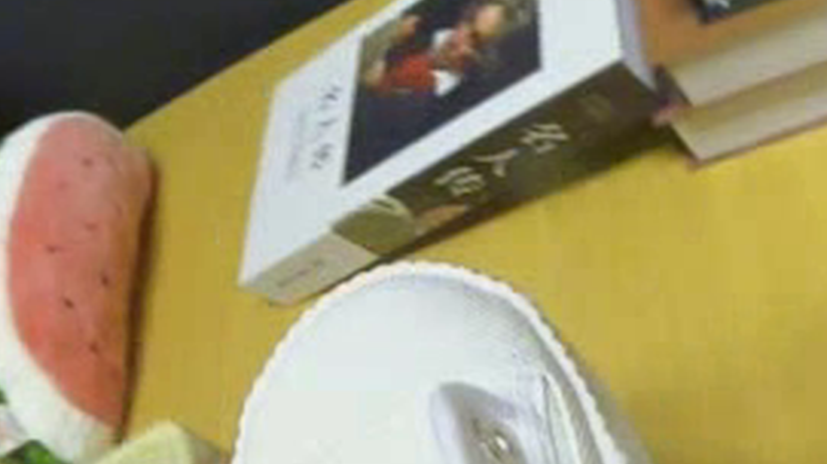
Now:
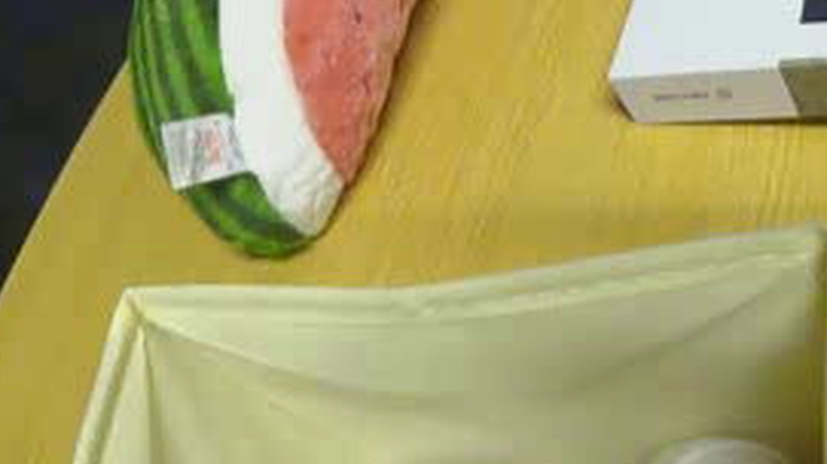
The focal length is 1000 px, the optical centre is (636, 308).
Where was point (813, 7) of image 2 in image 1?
[350, 169]
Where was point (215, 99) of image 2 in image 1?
out of view
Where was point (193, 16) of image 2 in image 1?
out of view
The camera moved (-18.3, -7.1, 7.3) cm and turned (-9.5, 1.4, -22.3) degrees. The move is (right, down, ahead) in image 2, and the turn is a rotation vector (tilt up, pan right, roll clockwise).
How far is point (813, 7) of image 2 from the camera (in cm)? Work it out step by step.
Match in image 1: (350, 169)
Lens distortion: too large to triangulate
Estimated depth ≈ 40.8 cm
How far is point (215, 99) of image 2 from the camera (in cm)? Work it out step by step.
Match in image 1: out of view, so can't triangulate
Estimated depth ≈ 41.9 cm
